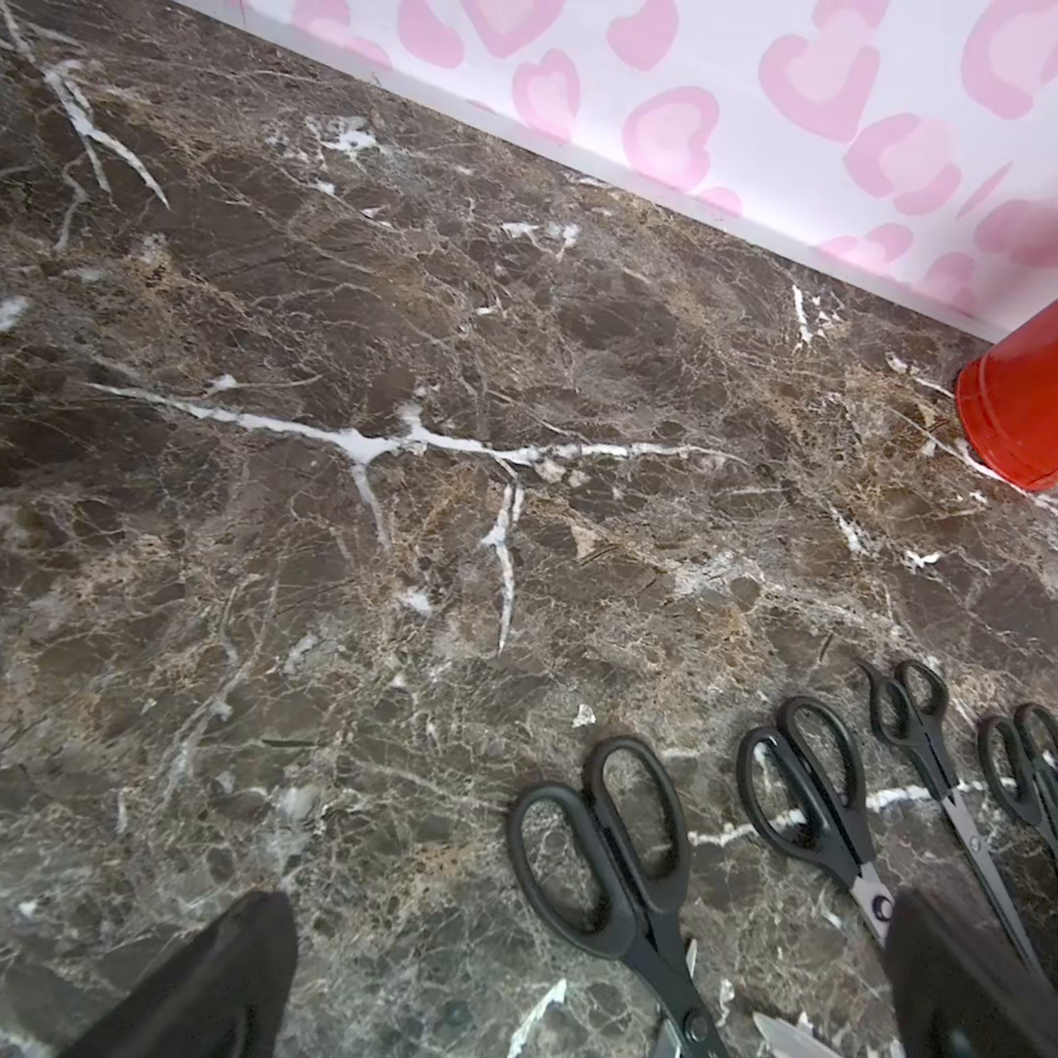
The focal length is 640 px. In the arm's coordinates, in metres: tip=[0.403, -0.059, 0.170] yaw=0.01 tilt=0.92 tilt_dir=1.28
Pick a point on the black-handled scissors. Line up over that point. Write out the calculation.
Black-handled scissors: at (637, 934)
Spot straight below the gripper: (433, 883)
Error right in the picture ~ 0.076 m
Error up in the picture ~ -0.018 m
Picture right, in the arm's axes = (cos(yaw), sin(yaw)) = (cos(0.01), sin(0.01)) = (1.000, 0.010)
Picture up, in the arm's axes = (-sin(yaw), cos(yaw)) = (-0.010, 1.000)
Move = error right * picture right + error up * picture up = 0.076 * (1.000, 0.010) + (-0.018) * (-0.010, 1.000) = (0.076, -0.017) m
New position = tip + move = (0.403, -0.059) + (0.076, -0.017) = (0.479, -0.076) m
Distance to move = sqrt(0.076**2 + (-0.017)**2) = 0.078 m
Lined up before moving (within 0.02 m)? 0.078 >= 0.02, so no
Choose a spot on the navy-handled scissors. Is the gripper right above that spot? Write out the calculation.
Navy-handled scissors: at (831, 840)
Spot straight below the gripper: (433, 883)
Error right in the picture ~ 0.166 m
Error up in the picture ~ 0.013 m
Picture right, in the arm's axes = (cos(yaw), sin(yaw)) = (cos(0.01), sin(0.01)) = (1.000, 0.010)
Picture up, in the arm's axes = (-sin(yaw), cos(yaw)) = (-0.010, 1.000)
Move = error right * picture right + error up * picture up = 0.166 * (1.000, 0.010) + 0.013 * (-0.010, 1.000) = (0.166, 0.015) m
New position = tip + move = (0.403, -0.059) + (0.166, 0.015) = (0.569, -0.044) m
Distance to move = sqrt(0.166**2 + 0.015**2) = 0.167 m
Lined up (within 0.02 m)? 0.167 >= 0.02, so no
